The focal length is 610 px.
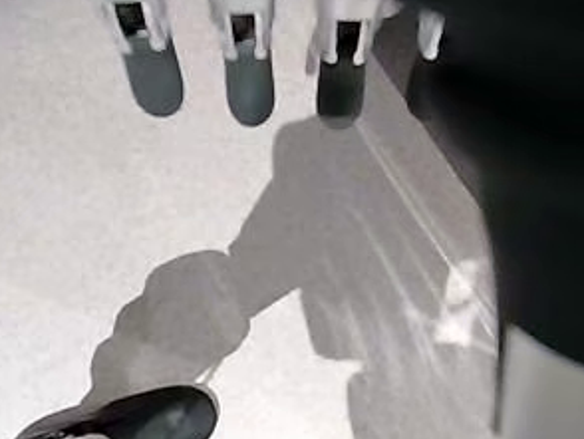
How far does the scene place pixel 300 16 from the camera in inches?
29.57

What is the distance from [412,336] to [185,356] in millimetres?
242

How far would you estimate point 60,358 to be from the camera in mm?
584

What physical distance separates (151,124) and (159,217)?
0.104 meters

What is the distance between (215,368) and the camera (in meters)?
0.603

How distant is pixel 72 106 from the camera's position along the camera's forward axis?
67.3 cm

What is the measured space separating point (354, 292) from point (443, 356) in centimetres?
11.9

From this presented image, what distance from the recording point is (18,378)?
22.53 inches

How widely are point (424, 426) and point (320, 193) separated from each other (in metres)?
0.275

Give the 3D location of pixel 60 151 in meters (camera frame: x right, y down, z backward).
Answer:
(-0.239, -0.066, -0.655)

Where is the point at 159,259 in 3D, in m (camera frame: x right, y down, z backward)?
(-0.137, 0.042, -0.633)

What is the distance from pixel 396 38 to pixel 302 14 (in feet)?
0.362

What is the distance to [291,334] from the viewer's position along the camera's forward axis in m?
0.626

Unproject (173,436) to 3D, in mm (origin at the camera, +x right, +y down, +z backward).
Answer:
(-111, 202, -547)

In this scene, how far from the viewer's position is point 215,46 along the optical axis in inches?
28.40

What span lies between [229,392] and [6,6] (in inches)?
18.42

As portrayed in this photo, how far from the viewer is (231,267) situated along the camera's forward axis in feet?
2.102

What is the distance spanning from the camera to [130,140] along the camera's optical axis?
2.199 ft
